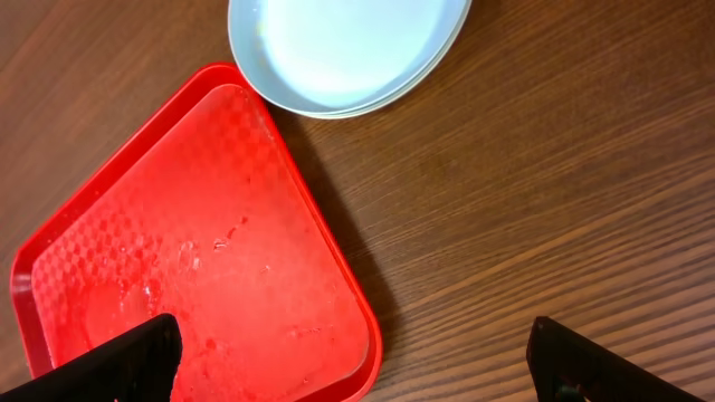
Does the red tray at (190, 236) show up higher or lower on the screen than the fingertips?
higher
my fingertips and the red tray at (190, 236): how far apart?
278 mm
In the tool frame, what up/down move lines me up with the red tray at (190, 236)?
down by 96 mm
